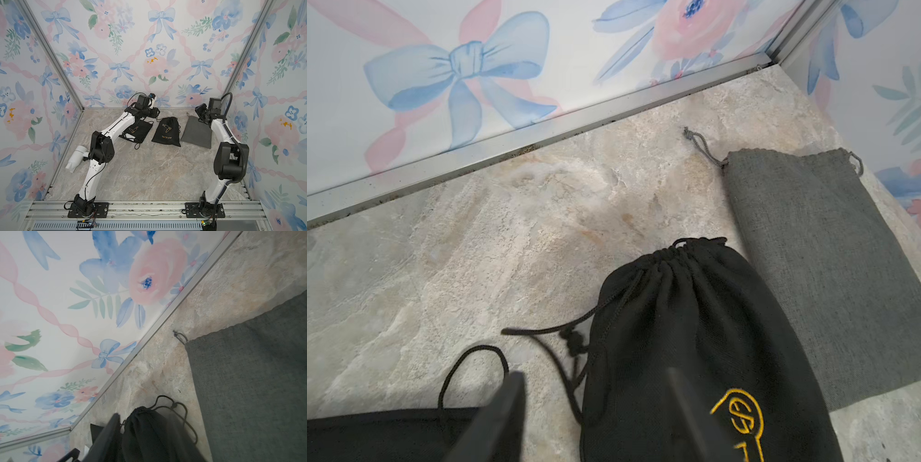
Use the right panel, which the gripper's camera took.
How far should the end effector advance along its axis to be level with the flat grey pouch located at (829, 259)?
197 mm along the approach axis.
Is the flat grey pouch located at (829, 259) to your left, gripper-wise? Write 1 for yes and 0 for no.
0
